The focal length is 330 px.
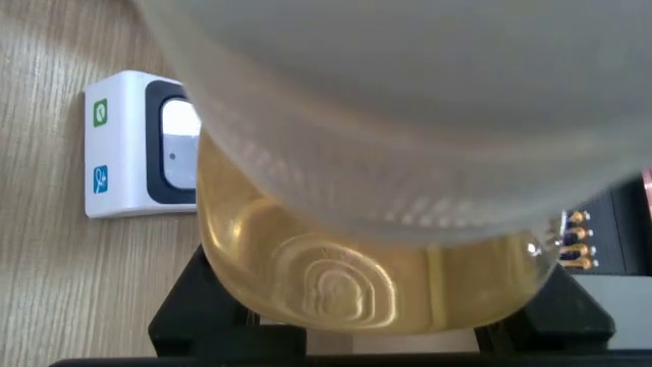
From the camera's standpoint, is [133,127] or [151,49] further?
[151,49]

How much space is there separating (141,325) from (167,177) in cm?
12.0

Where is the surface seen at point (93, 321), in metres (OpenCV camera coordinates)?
(-0.157, 0.094, 0.222)

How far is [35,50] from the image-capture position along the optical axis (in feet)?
0.712

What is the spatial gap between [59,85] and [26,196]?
7.8 cm

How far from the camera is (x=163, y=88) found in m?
0.226

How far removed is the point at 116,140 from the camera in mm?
211

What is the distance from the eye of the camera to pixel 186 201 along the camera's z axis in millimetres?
228

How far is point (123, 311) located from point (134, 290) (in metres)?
0.016

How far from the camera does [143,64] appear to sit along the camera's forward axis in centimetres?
27.5

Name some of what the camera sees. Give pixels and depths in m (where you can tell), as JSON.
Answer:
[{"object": "bottle", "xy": [356, 245]}, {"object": "scanner", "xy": [138, 143], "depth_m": 0.210}]

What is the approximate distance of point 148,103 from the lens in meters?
0.217

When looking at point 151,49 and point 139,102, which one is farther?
point 151,49

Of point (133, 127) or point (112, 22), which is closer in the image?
point (133, 127)

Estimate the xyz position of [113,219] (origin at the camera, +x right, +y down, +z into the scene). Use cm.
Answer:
(-15.4, 2.8, 24.0)

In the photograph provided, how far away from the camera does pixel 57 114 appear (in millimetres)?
222

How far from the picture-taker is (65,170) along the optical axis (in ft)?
0.726

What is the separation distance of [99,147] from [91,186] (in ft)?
0.087
